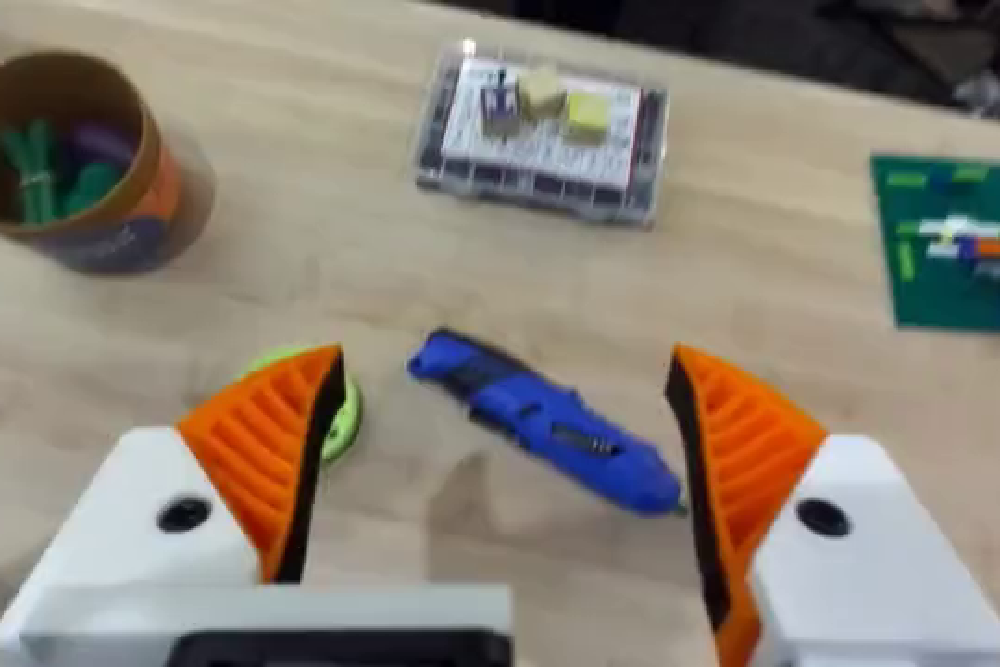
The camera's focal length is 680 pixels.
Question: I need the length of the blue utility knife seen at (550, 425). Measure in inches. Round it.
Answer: 8 in

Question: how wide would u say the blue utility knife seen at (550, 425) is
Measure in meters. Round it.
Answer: 0.05 m

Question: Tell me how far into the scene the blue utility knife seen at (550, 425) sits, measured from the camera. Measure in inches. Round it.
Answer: 18 in

